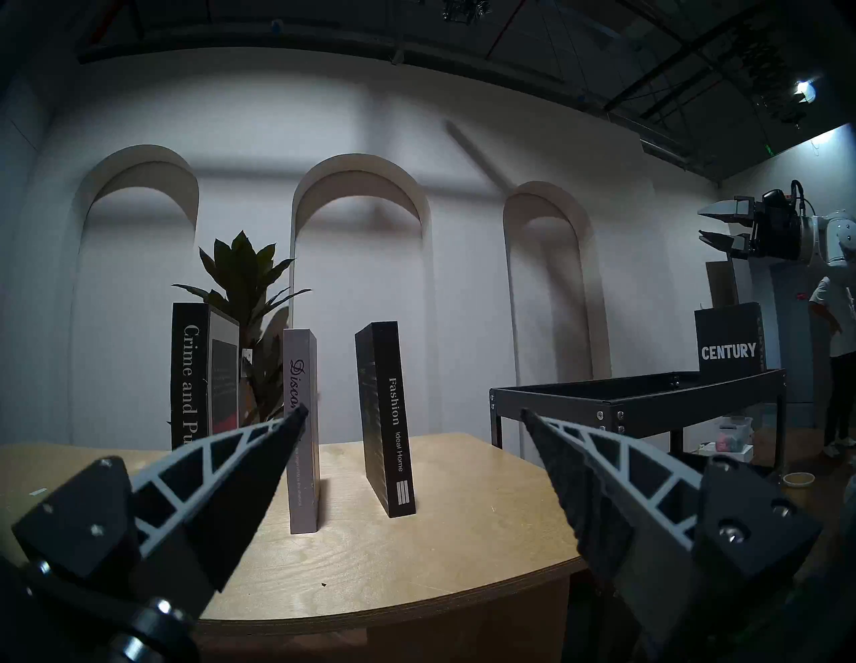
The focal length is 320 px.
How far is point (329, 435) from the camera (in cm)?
178.8
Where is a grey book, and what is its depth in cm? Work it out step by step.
Location: (298, 342)
Edges: (298, 329), (304, 533)
Span in pixels = sqrt((304 - 298)**2 + (533 - 329)**2) = 204 px
True span ~ 23.8 cm
Depth = focal length * true span / span in pixels = 320 * 23.8 / 204 = 37.3 cm
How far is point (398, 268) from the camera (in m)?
2.023
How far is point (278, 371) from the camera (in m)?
1.531
